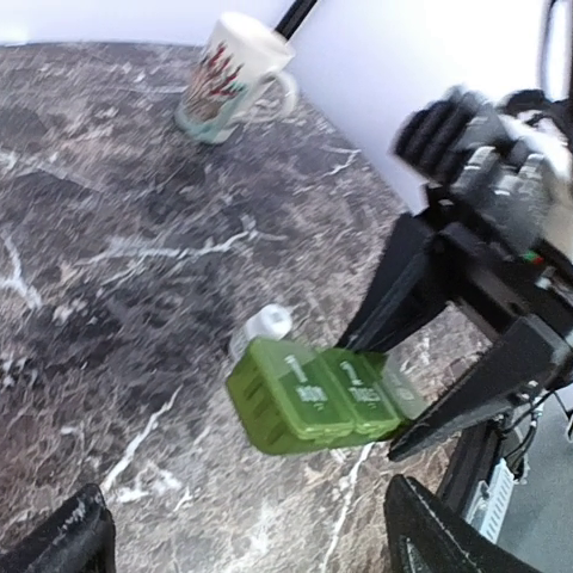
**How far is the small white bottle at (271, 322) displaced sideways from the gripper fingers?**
1.8 centimeters right, roughly.

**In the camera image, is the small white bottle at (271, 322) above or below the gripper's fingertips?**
In the camera image, the small white bottle at (271, 322) is above the gripper's fingertips.

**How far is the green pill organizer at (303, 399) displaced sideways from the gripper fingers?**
1.7 centimeters right, roughly.

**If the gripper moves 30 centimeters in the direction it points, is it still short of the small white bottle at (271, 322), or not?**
nope

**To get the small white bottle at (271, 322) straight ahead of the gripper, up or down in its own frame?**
Go down.

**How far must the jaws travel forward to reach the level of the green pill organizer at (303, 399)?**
About 3.6 centimeters, forward only.

